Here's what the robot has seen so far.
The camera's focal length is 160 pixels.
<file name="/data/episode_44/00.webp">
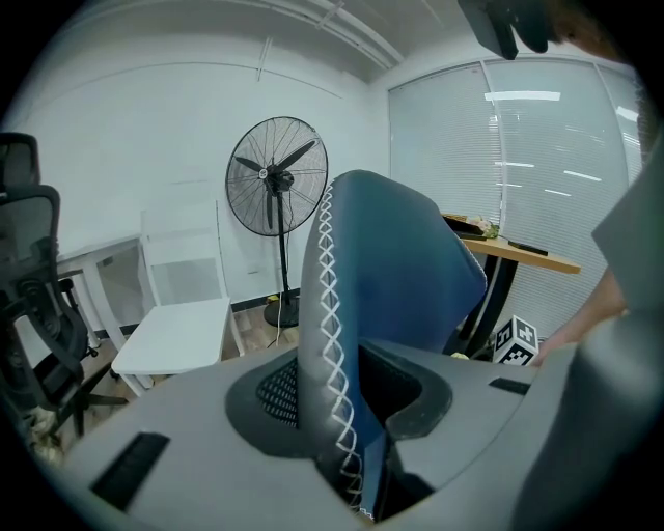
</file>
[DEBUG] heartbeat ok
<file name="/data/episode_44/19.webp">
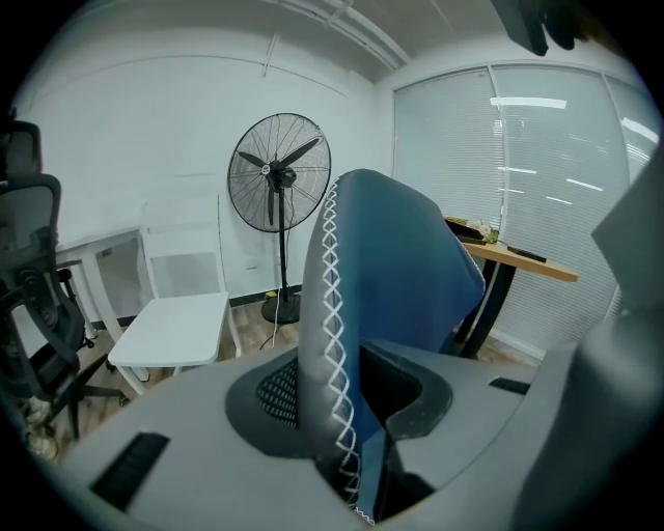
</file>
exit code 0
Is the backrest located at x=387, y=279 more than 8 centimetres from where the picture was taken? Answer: Yes.
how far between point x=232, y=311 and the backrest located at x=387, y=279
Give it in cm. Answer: About 139.2 centimetres.
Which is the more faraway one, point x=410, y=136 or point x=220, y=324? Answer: Point x=410, y=136.
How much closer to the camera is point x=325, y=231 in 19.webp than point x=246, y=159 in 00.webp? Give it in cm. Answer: 76.2 centimetres.
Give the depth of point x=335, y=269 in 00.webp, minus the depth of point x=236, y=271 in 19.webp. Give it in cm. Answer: -105.6 centimetres.
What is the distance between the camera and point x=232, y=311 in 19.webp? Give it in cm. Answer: About 114.6 centimetres.
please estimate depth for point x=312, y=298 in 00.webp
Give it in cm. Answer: About 8.6 centimetres.
